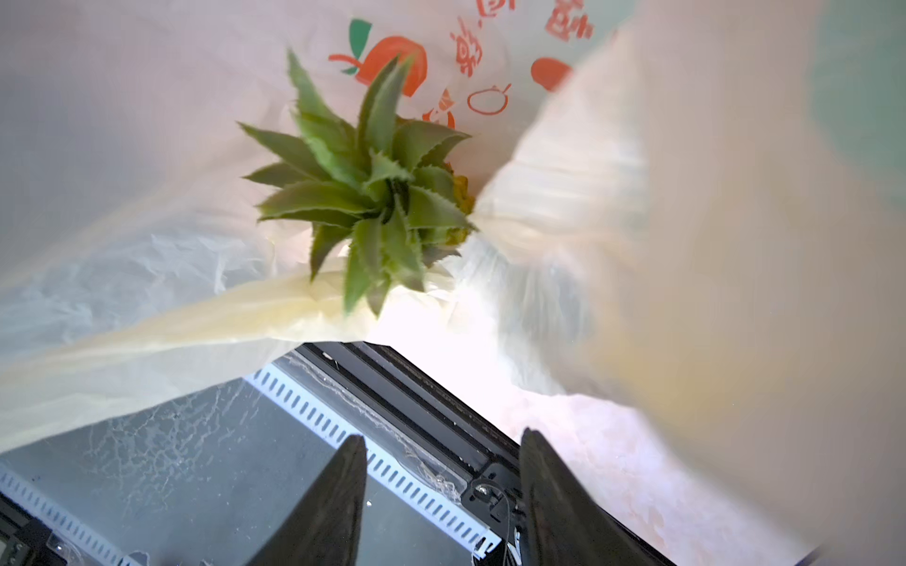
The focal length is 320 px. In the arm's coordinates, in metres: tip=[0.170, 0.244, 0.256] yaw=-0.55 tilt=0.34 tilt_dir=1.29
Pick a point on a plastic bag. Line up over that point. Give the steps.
Plastic bag: at (725, 256)
Spot straight below the gripper: (466, 291)
Offset right in the image ≈ 0.255 m
Offset up in the image ≈ 0.039 m
Image right, in the arm's axes = (cos(yaw), sin(yaw)) = (cos(-0.55), sin(-0.55)) = (0.853, -0.523)
Image up, in the arm's axes = (-sin(yaw), cos(yaw)) = (0.523, 0.853)
Move = offset right × image right + offset up × image up = 0.255 × (0.853, -0.523) + 0.039 × (0.523, 0.853) = (0.238, -0.100) m
Target = tip + move = (0.170, 0.244) + (0.238, -0.100) = (0.408, 0.144) m
Distance to move = √(0.238² + (-0.100)²) = 0.258 m
Already lined up (within 0.02 m)? 0.258 ≥ 0.02, so no
